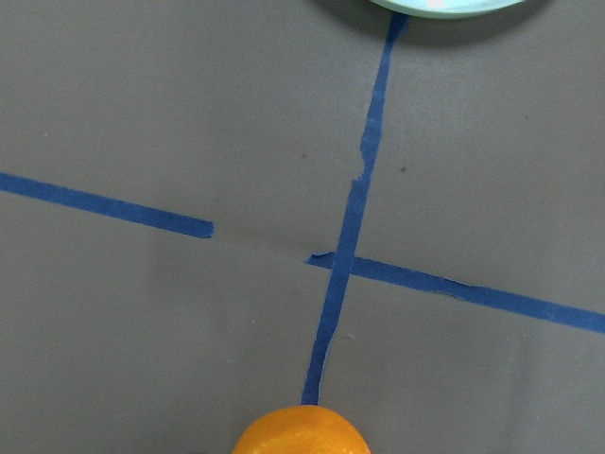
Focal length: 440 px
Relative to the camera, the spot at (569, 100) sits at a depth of 24 cm.
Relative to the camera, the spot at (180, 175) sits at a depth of 24 cm.
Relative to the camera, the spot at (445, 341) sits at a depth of 23 cm.
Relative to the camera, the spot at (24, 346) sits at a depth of 23 cm.
